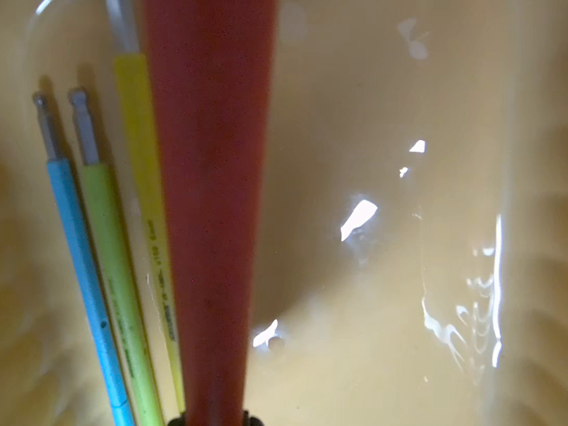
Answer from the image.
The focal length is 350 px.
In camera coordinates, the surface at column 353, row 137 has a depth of 9 centimetres.
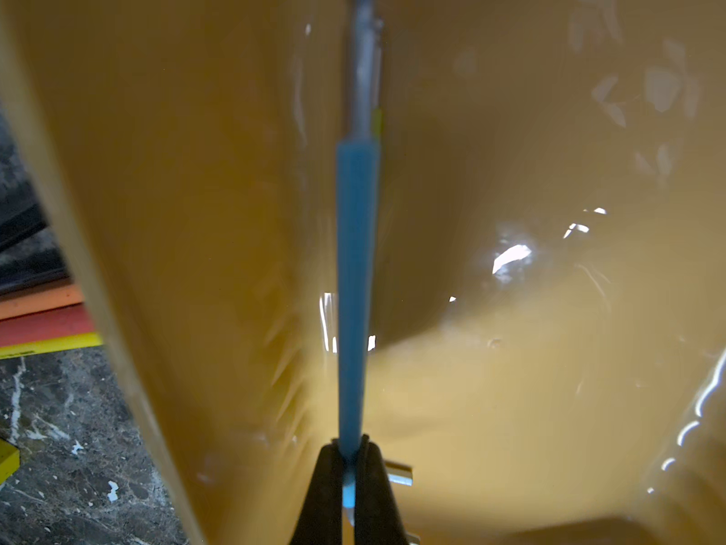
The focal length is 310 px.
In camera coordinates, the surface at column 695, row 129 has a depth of 8 centimetres.
